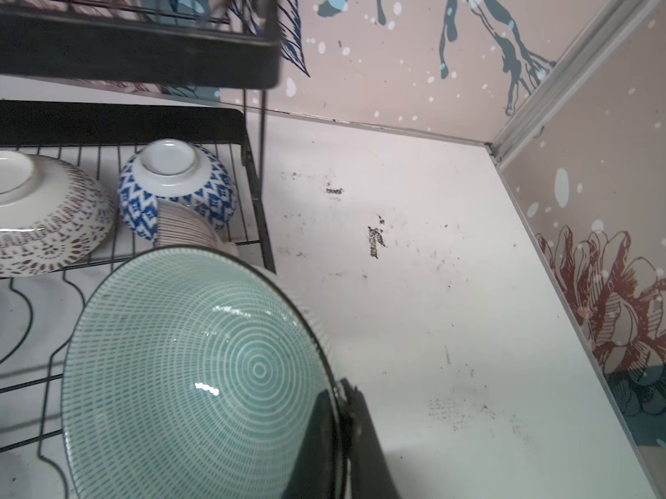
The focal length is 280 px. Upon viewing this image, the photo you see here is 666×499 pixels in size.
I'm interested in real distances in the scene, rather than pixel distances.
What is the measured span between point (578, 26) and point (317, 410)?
635 millimetres

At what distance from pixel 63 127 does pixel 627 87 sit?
73.0cm

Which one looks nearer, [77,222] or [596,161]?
[77,222]

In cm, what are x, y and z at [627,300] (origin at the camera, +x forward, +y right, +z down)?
(39.2, 42.4, 6.9)

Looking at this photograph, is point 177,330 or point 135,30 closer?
point 135,30

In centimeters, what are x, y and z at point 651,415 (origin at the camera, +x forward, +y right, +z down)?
(36.7, 42.8, 20.8)

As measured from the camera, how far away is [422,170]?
0.481 metres

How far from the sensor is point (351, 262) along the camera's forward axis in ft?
1.184

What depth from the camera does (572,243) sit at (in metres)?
0.466

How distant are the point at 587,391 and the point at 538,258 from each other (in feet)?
0.596

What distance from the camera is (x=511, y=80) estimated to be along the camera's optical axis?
49.1cm

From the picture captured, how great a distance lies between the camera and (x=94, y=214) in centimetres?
27.0

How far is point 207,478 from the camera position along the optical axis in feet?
0.405

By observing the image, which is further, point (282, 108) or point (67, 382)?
point (282, 108)

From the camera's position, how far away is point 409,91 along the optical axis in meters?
0.498

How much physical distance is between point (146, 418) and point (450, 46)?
56.0 centimetres

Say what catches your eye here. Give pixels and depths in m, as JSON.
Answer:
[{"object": "blue diamond bowl", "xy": [177, 185], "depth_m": 0.269}, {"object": "dotted white bowl", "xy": [24, 211], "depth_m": 0.234}, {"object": "pale green bowl", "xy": [197, 371], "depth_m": 0.134}]

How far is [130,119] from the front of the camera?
1.043 feet
